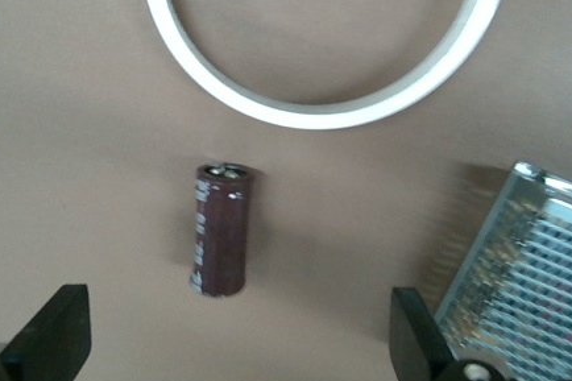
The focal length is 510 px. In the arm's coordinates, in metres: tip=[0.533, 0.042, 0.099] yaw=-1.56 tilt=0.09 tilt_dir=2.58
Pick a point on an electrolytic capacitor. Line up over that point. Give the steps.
Electrolytic capacitor: at (220, 227)
Where the gripper would land: (262, 206)
Offset right in the picture ≈ -0.018 m
Offset up in the picture ≈ -0.002 m
Picture right, in the arm's axes = (cos(yaw), sin(yaw)) = (cos(-1.56), sin(-1.56)) = (0.011, -1.000)
Picture up, in the arm's axes = (-sin(yaw), cos(yaw)) = (1.000, 0.011)
Move = offset right × picture right + offset up × picture up = -0.018 × (0.011, -1.000) + (-0.002) × (1.000, 0.011) = (-0.002, 0.018) m
New position = tip + move = (0.533, 0.042) + (-0.002, 0.018) = (0.531, 0.060) m
Length of the move = √((-0.002)² + 0.018²) = 0.018 m
Lined up to begin with (within 0.02 m)? 0.018 < 0.02, so yes
